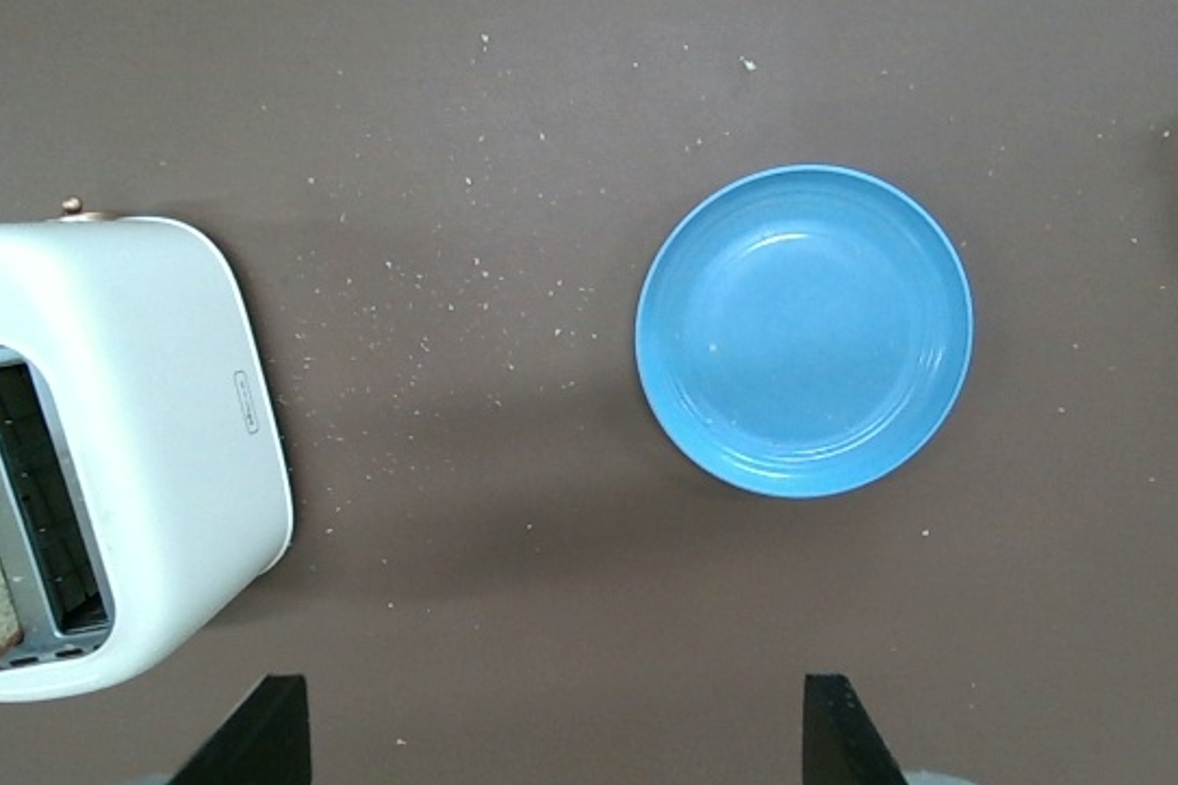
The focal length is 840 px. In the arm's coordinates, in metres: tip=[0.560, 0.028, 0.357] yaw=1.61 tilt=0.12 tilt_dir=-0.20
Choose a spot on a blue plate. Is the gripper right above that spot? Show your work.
Blue plate: pixel (805, 322)
Where the gripper would land: (612, 353)
Error right in the picture ≈ 0.118 m
Error up in the picture ≈ 0.019 m
Picture right, in the arm's axes = (cos(yaw), sin(yaw)) = (cos(1.61), sin(1.61)) = (-0.039, 0.999)
Picture up, in the arm's axes = (-sin(yaw), cos(yaw)) = (-0.999, -0.039)
Move = error right × picture right + error up × picture up = 0.118 × (-0.039, 0.999) + 0.019 × (-0.999, -0.039) = (-0.024, 0.117) m
Target = tip + move = (0.560, 0.028) + (-0.024, 0.117) = (0.536, 0.145) m
Distance to move = √((-0.024)² + 0.117²) = 0.119 m
Lined up (within 0.02 m)? 0.119 ≥ 0.02, so no
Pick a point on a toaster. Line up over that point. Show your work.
Toaster: pixel (81, 343)
Where the gripper would land: (612, 353)
Error right in the picture ≈ -0.227 m
Error up in the picture ≈ 0.037 m
Picture right, in the arm's axes = (cos(yaw), sin(yaw)) = (cos(1.61), sin(1.61)) = (-0.039, 0.999)
Picture up, in the arm's axes = (-sin(yaw), cos(yaw)) = (-0.999, -0.039)
Move = error right × picture right + error up × picture up = -0.227 × (-0.039, 0.999) + 0.037 × (-0.999, -0.039) = (-0.028, -0.228) m
Target = tip + move = (0.560, 0.028) + (-0.028, -0.228) = (0.532, -0.200) m
Distance to move = √((-0.028)² + (-0.228)²) = 0.230 m
Lined up before moving (within 0.02 m)? 0.230 ≥ 0.02, so no
